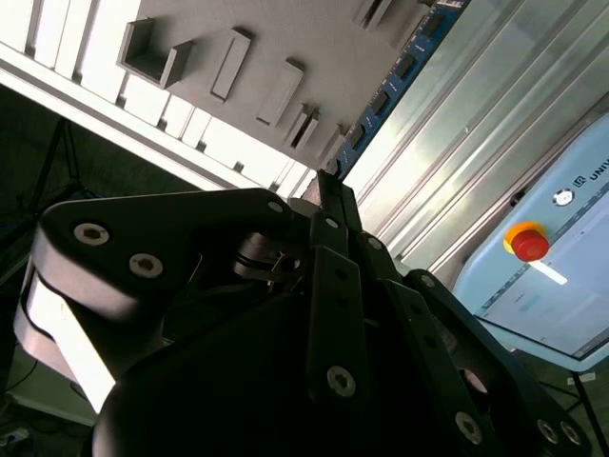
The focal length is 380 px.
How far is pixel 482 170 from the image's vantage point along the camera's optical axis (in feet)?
1.169

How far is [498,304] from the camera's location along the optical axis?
0.403 meters

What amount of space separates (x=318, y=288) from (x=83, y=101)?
35.0cm

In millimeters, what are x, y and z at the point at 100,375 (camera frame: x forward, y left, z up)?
(66, 36, -27)

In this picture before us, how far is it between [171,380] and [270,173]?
1.045 ft

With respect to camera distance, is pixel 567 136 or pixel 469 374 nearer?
pixel 469 374

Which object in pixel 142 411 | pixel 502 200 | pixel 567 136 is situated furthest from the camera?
pixel 502 200

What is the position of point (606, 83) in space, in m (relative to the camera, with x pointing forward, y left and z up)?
(0.312, -0.254, 0.120)

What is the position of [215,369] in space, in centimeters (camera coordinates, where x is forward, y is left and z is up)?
(6.4, 1.5, -2.4)

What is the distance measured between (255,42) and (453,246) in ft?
0.920

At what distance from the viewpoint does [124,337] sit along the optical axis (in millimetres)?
71

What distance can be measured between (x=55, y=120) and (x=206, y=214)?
1.376m

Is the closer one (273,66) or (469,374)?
(469,374)

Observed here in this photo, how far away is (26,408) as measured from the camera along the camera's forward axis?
6.498ft

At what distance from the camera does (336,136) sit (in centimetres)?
33.0

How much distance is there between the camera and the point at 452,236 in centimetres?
39.6

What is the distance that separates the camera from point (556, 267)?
1.234 feet

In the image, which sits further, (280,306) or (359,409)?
(280,306)

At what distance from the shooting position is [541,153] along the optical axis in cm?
34.5

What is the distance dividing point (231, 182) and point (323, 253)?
29.1 centimetres

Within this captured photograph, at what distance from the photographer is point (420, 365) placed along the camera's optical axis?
0.253 ft

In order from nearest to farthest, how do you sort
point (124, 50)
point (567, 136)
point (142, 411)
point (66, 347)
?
point (142, 411)
point (66, 347)
point (124, 50)
point (567, 136)

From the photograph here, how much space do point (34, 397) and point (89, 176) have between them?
124.6 cm
